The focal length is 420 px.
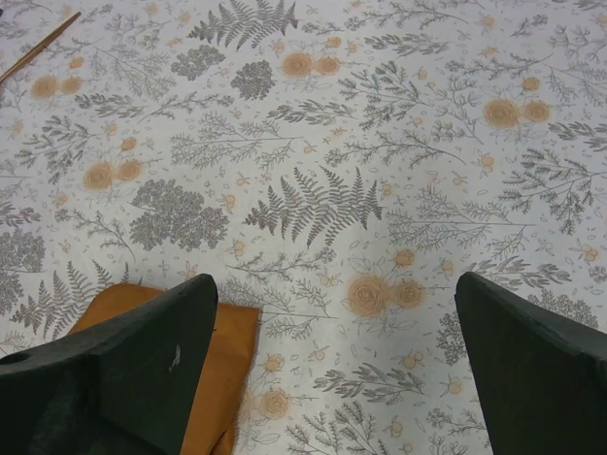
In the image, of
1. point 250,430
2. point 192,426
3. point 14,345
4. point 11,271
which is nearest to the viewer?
point 192,426

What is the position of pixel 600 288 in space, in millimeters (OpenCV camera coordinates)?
(295, 61, 390)

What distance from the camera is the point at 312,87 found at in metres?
0.532

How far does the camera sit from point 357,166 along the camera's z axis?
48.4 cm

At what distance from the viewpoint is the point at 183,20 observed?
0.611 meters

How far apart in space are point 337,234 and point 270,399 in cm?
18.2

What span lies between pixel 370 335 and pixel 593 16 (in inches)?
18.92

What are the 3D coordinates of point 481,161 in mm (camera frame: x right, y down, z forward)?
(200, -74, 458)

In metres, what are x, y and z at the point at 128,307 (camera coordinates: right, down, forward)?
(-0.179, 0.082, 0.445)

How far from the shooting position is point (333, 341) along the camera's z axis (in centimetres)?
42.3

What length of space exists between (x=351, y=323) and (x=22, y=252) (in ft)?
1.322

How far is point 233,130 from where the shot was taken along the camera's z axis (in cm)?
53.2

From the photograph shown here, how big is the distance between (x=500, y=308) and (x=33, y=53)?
0.741 m

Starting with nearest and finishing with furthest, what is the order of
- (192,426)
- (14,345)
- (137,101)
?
(192,426), (14,345), (137,101)

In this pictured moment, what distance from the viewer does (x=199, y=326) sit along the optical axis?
0.136m

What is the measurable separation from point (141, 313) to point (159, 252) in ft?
1.327

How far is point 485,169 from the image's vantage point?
0.454 meters

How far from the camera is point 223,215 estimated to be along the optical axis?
49.4 centimetres

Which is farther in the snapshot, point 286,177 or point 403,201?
point 286,177

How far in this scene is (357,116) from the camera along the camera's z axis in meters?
0.506

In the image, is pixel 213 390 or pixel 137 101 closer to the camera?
pixel 213 390

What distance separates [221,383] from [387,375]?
15.9 centimetres

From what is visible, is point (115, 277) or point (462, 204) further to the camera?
point (115, 277)
